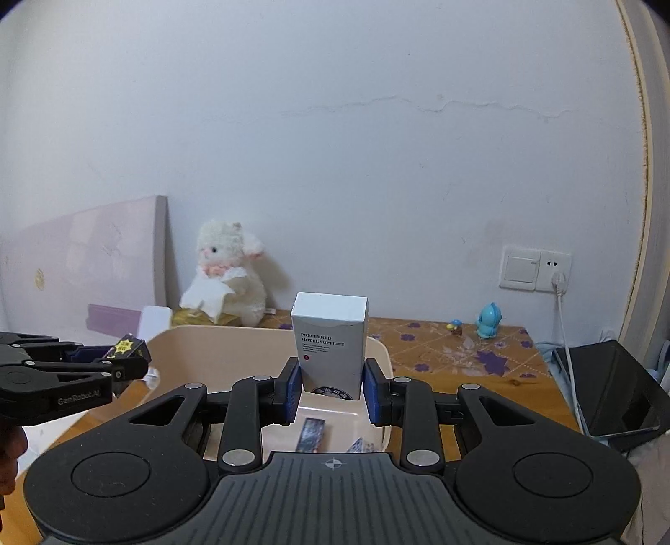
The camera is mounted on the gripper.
Camera-to-pixel 77,250 range?
A) 0.53 meters
B) 0.37 meters
C) 0.77 meters

C) 0.77 meters

From the camera, how far is pixel 509,197?
A) 0.53 meters
B) 2.42 meters
C) 5.15 meters
D) 1.13 meters

A) 0.53 meters

depth of pixel 135,400
A) 1.85 meters
B) 0.88 meters
C) 3.90 meters
D) 0.42 meters

D) 0.42 meters

Find the depth of pixel 381,117.
A) 0.54 meters
B) 1.11 meters

A) 0.54 meters

If you measured from the camera, would pixel 253,225 or pixel 387,150 be closer?
A) pixel 387,150
B) pixel 253,225

A) pixel 387,150

How far off is pixel 77,250 from pixel 253,225?
A) 0.44 meters
B) 0.66 meters
C) 1.01 meters

B) 0.66 meters

